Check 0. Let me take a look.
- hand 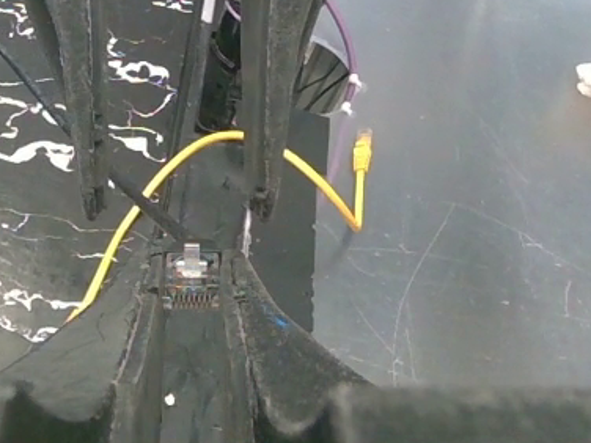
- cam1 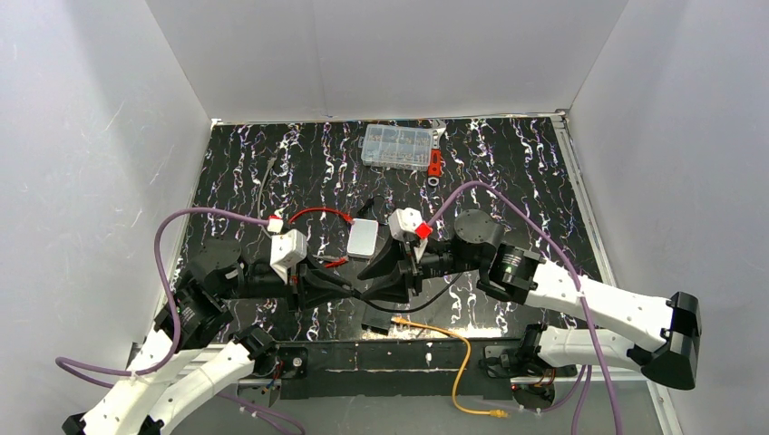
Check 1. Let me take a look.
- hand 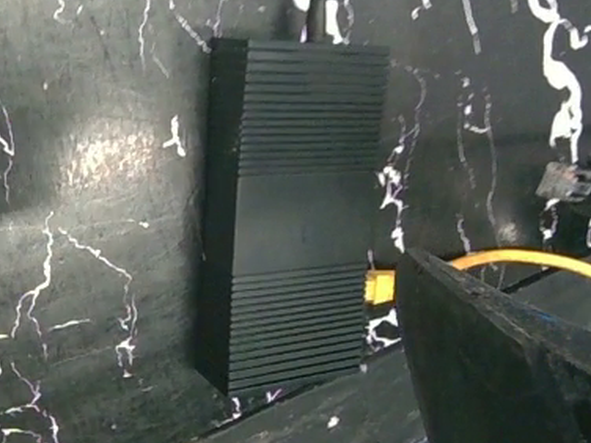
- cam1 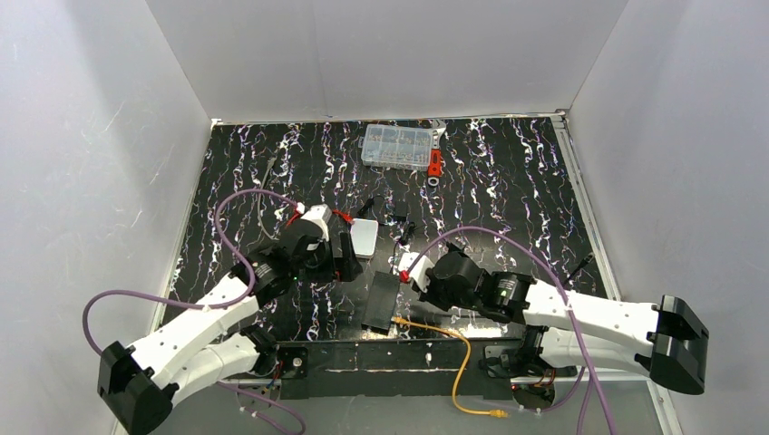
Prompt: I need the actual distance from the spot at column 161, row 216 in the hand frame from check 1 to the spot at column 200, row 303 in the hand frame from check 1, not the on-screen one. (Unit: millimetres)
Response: Roughly 43 mm.

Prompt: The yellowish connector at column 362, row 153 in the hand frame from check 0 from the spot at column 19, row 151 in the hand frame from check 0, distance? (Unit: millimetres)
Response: About 281 mm apart.

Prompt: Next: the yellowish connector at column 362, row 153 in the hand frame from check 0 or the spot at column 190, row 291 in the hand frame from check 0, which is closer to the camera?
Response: The spot at column 190, row 291 in the hand frame from check 0 sits closer.

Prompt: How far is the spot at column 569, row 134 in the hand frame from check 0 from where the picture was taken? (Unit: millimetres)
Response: 705 mm, roughly.

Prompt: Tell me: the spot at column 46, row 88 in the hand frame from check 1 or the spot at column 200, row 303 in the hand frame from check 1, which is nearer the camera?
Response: The spot at column 46, row 88 in the hand frame from check 1, it seems.

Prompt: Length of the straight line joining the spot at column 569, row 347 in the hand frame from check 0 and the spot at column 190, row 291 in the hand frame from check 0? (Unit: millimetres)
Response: About 502 mm.

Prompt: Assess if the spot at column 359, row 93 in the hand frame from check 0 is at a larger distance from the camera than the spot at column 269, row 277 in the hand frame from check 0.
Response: yes

